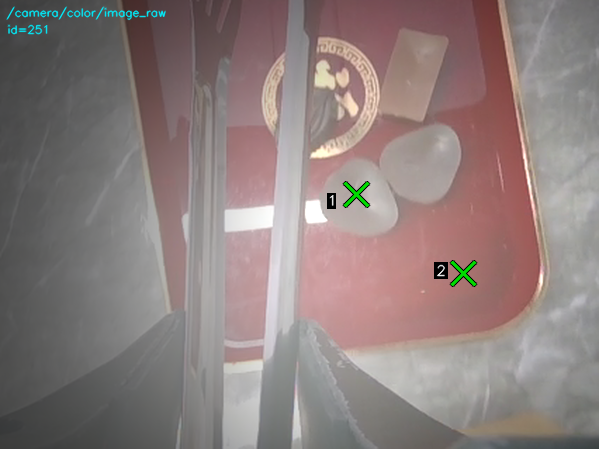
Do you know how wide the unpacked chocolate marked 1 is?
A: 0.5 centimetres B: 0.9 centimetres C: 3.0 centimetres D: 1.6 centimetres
C
